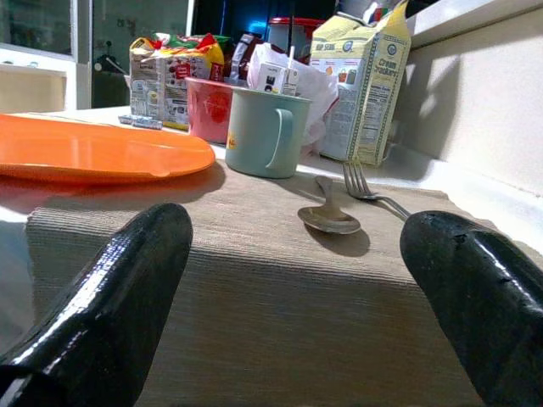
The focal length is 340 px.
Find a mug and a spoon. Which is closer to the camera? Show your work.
Mug: pixel (266, 127), depth ≈ 32.6 cm
Spoon: pixel (325, 218), depth ≈ 22.7 cm
Depths: 22.7 < 32.6
Answer: spoon
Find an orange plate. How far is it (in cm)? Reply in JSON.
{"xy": [187, 154], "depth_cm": 32.7}
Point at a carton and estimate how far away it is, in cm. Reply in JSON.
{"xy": [366, 57], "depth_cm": 46.8}
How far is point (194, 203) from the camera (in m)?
0.232
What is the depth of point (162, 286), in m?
0.078
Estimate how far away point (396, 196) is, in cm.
35.6
